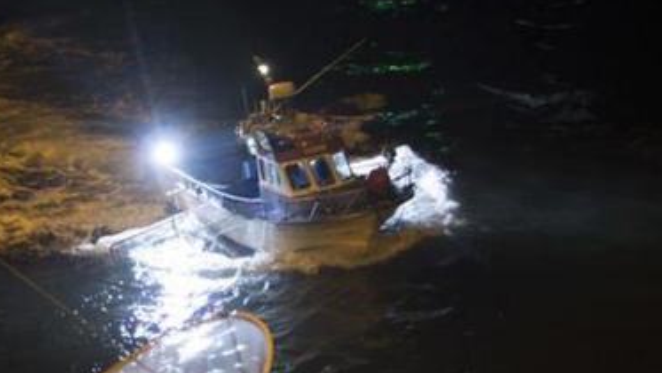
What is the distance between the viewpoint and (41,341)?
15.9 meters

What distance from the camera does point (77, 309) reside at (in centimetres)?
1711

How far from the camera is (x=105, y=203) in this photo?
21969mm

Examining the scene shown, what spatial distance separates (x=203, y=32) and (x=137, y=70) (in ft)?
34.2

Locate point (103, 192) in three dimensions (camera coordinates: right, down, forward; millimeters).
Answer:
(-4241, 119, 22563)

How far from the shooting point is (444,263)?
19.1 meters

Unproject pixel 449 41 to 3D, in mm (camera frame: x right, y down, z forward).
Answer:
(4073, -5013, 42927)

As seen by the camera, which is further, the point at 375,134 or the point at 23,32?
the point at 23,32

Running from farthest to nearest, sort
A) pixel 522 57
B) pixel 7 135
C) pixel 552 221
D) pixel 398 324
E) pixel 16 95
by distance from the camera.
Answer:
pixel 522 57, pixel 16 95, pixel 7 135, pixel 552 221, pixel 398 324

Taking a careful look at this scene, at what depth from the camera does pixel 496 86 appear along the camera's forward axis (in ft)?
114

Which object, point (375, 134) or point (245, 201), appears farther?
point (375, 134)

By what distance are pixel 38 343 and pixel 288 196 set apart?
4.70 m

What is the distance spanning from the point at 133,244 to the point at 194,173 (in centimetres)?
373

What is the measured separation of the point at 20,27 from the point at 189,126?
1781 cm

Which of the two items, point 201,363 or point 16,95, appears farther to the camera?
point 16,95

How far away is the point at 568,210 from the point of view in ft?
72.4

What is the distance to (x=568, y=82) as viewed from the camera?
114 feet

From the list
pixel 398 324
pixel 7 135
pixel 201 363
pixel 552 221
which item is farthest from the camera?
pixel 7 135

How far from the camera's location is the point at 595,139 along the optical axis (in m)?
27.8

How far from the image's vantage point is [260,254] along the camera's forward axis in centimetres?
1902

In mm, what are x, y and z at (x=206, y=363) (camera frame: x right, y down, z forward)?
(-700, 994, 6863)

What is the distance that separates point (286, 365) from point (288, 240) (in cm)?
360

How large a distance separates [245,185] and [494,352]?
5837mm
